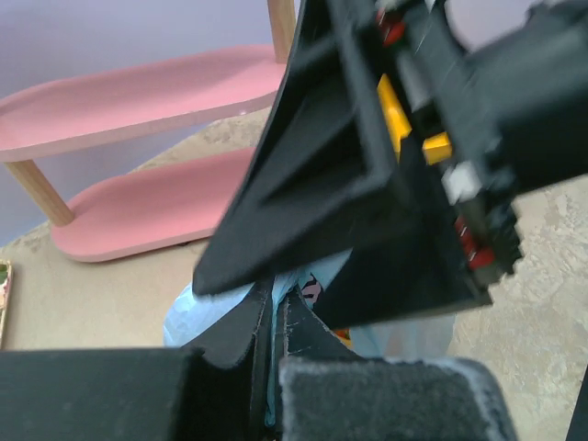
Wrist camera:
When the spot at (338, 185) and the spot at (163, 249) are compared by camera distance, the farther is the spot at (163, 249).
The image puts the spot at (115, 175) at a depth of 0.64 m.
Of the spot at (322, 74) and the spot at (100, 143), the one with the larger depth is the spot at (100, 143).
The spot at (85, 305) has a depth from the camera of 0.45 m.
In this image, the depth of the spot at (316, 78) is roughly 0.12 m.
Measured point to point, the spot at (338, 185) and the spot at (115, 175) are 0.64 m apart.
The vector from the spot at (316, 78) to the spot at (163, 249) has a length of 0.44 m.
